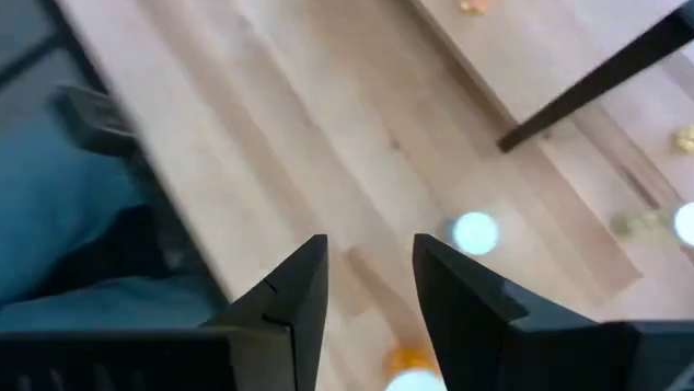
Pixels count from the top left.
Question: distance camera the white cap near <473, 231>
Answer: ~223 mm.

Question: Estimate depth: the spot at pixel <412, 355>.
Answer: ~264 mm.

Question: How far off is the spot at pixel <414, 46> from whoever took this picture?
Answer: ~298 mm.

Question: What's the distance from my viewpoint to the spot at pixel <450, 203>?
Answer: ~282 mm.

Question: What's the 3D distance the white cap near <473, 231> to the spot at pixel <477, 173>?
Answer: ~75 mm.

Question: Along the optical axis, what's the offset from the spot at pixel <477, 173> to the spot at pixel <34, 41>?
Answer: ~948 mm.

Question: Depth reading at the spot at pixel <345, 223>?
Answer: ~291 mm.

